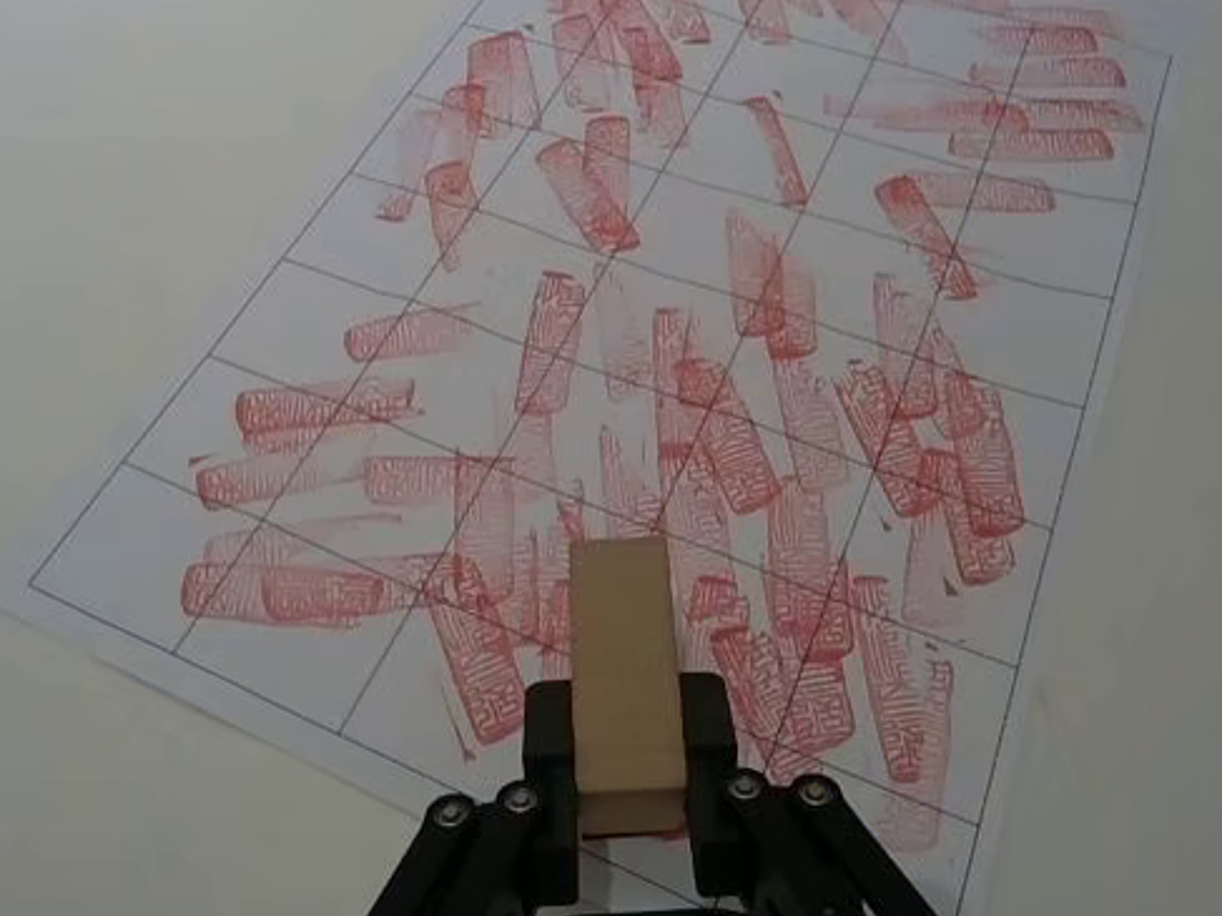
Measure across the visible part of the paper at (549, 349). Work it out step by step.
Actual size ≈ 20.5 cm
Edge pixels: (256, 277), (1070, 477)
Size in pixels = √((1070 - 256)² + (477 - 277)²) = 838 px
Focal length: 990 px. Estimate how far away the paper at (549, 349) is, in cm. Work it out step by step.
Depth = focal length · actual size / size in pixels = 990 · 20.5 / 838 = 24.2 cm
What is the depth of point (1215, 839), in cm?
18.7
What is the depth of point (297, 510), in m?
0.22
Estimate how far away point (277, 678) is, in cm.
20.5
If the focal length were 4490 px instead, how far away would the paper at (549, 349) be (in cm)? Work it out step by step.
Depth = focal length · actual size / size in pixels = 4490 · 20.5 / 838 = 109.8 cm
